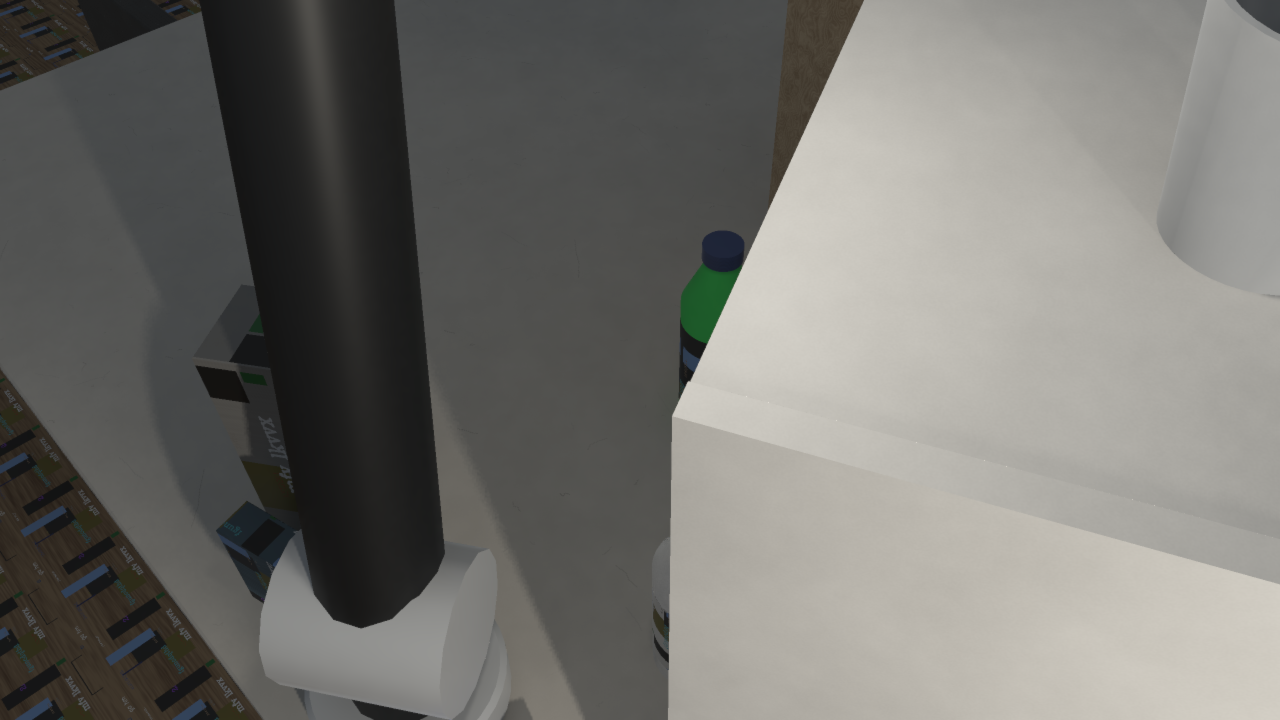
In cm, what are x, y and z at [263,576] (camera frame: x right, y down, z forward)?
(-25.3, 14.5, 69.9)

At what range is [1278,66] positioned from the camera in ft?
0.860

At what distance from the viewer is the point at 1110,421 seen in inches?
11.03

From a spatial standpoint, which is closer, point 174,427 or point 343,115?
point 343,115

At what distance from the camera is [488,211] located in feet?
3.433

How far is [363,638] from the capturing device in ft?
1.886

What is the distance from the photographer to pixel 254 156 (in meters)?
0.427

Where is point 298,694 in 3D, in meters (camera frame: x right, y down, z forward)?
(-0.230, 0.225, 0.700)

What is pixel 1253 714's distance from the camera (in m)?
0.284

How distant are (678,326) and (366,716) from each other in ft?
1.410

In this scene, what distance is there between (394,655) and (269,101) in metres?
0.311

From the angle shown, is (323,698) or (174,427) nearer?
(323,698)

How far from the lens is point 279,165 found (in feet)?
1.396

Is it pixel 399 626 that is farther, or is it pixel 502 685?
pixel 502 685

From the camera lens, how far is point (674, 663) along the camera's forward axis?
0.387 metres

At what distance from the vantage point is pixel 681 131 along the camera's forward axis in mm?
1136

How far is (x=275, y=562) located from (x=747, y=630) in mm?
421

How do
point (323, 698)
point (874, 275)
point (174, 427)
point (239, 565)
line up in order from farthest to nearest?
1. point (174, 427)
2. point (239, 565)
3. point (323, 698)
4. point (874, 275)

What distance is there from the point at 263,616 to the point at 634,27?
919 mm

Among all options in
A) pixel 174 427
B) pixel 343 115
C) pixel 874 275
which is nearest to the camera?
pixel 874 275

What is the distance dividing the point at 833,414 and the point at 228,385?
0.471 metres

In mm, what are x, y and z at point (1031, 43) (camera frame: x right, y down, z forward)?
(155, -125, 411)

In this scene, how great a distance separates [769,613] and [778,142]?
0.663 m
